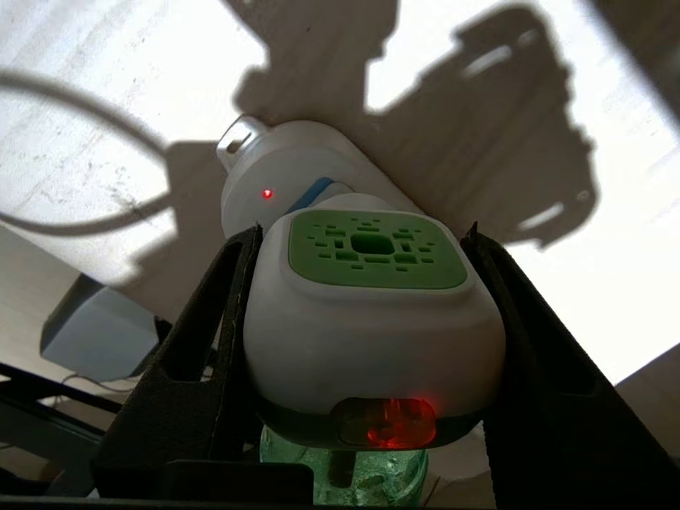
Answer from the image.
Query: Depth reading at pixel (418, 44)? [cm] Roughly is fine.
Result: approximately 15 cm
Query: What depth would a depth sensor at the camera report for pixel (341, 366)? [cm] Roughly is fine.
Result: approximately 8 cm
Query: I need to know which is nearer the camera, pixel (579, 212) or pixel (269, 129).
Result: pixel (269, 129)
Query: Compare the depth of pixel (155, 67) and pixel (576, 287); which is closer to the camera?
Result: pixel (155, 67)
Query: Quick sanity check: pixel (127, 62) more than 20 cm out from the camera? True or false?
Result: false
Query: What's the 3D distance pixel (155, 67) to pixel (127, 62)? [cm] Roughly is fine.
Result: approximately 1 cm
